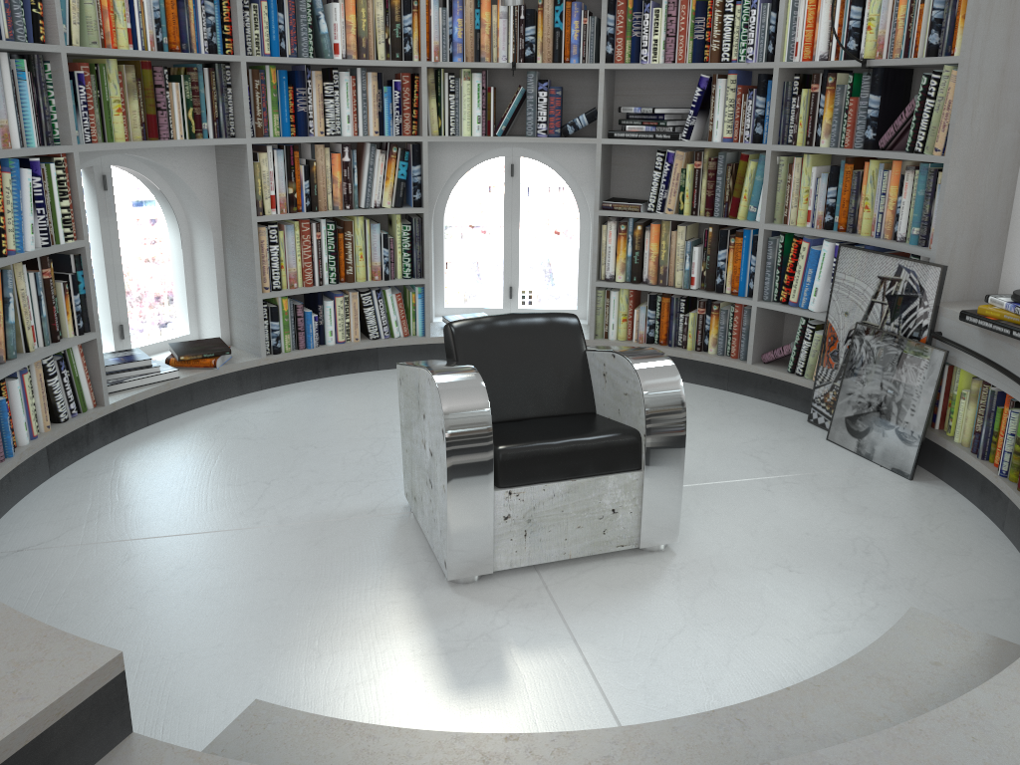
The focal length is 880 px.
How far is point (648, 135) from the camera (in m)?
4.746
